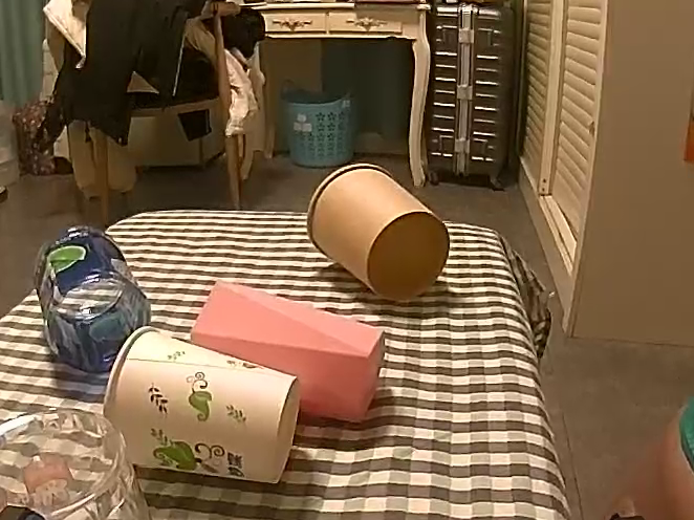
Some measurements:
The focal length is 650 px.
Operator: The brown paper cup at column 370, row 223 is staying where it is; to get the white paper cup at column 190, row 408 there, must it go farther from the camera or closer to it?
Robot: farther
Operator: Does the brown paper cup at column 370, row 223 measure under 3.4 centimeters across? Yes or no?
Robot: no
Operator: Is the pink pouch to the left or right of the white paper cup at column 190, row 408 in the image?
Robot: right
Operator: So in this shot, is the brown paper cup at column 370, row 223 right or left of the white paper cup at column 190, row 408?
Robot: right
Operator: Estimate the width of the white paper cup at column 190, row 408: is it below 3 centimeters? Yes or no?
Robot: no
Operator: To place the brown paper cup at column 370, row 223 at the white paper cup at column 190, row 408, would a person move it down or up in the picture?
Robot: down
